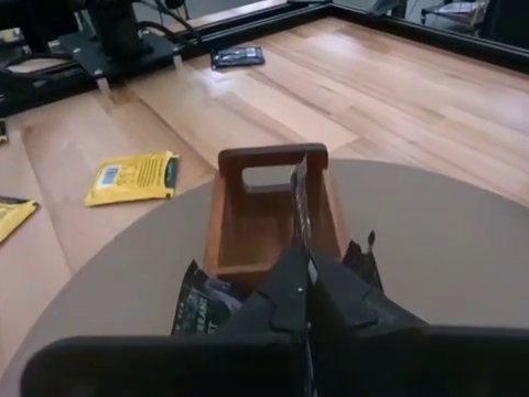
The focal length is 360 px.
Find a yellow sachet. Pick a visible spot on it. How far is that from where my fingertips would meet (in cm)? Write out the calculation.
Where the fingertips would meet: at (303, 261), depth ~ 10.9 cm
Yellow sachet: at (136, 176), depth ~ 31.4 cm
Ahead = object depth - fingertip depth = 31.4 - 10.9 = 20.5 cm
Right of the fingertips ~ -12.7 cm
Down from the fingertips ~ -3.9 cm
Straight-line distance = sqrt(ahead**2 + right**2 + down**2) = sqrt(20.5**2 + (-12.7)**2 + (-3.9)**2) = 24.4 cm
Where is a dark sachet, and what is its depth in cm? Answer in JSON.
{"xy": [209, 301], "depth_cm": 15.9}
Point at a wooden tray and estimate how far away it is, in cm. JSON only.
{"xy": [251, 224], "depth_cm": 25.4}
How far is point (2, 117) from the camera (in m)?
0.424
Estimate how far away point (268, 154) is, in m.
0.223
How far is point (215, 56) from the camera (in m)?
0.518
